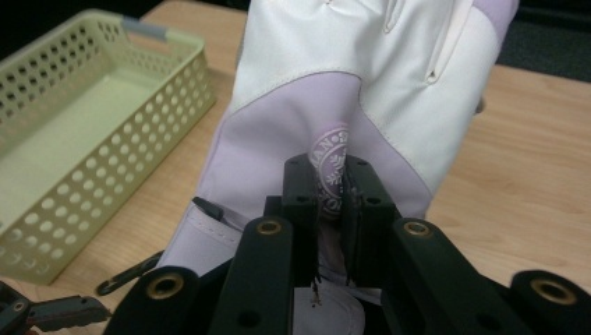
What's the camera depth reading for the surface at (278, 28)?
Maybe 3.9 inches.
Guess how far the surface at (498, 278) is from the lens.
Somewhere near 9.9 inches.
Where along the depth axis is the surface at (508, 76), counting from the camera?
Roughly 15.2 inches from the viewpoint.
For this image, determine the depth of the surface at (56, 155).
Somewhere near 14.5 inches.
